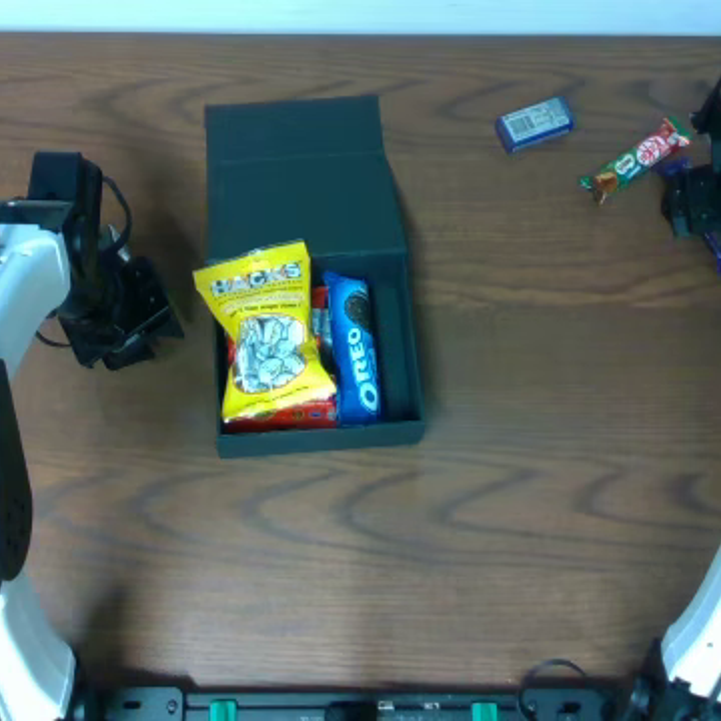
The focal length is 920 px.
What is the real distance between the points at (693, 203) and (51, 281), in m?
0.628
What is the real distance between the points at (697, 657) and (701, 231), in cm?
43.6
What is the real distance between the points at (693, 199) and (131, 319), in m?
0.560
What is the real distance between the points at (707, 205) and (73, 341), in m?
0.630
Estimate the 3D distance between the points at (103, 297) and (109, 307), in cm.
1.3
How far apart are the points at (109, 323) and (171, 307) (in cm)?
5.7
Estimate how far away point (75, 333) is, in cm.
83.8
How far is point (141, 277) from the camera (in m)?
0.830
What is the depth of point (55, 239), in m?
0.635
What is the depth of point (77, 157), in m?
0.743
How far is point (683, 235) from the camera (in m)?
0.937
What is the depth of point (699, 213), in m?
0.909
